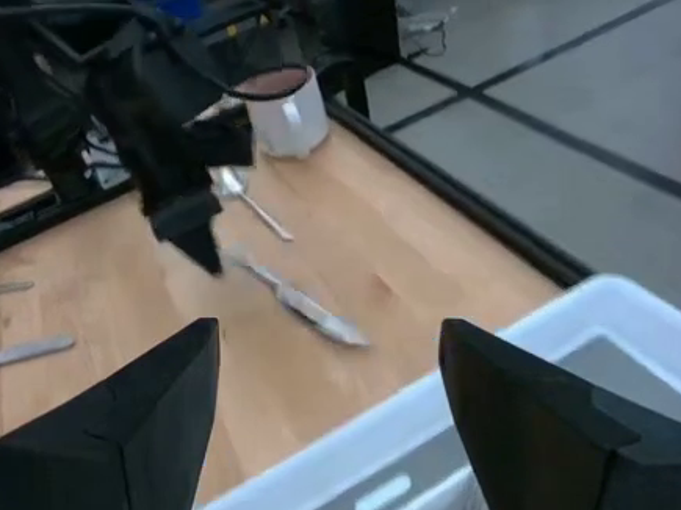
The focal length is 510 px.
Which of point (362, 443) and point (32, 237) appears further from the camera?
point (32, 237)

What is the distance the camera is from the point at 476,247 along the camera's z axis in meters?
0.494

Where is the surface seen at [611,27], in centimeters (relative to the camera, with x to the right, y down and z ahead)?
(131.4, -111.7, 260.4)

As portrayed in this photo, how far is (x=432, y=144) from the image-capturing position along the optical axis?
2.157m

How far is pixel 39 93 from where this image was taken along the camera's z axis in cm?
54.9

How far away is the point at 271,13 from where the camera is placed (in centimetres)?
250.7

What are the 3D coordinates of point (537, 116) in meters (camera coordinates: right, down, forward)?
(0.800, -0.569, 2.162)

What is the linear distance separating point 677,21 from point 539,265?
2714 millimetres

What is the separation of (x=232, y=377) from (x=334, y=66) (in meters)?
0.496

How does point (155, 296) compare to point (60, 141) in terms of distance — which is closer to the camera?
point (155, 296)

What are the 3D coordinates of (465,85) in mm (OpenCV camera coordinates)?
(582, -802, 2451)

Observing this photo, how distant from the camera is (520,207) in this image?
179.2cm

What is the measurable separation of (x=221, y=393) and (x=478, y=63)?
8.338 ft

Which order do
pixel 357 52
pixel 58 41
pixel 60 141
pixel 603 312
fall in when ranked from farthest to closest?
pixel 357 52 > pixel 60 141 > pixel 603 312 > pixel 58 41

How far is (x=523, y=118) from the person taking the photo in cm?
217.4

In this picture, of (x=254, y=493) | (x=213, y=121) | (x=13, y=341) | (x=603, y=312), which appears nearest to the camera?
(x=254, y=493)

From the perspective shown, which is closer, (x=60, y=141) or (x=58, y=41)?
(x=58, y=41)

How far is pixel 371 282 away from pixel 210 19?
7.623ft

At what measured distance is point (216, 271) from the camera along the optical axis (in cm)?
48.6

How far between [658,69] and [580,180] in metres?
0.837

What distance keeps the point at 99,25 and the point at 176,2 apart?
8.839ft

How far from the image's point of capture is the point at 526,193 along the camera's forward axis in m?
1.839

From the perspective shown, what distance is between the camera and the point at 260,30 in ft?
8.129
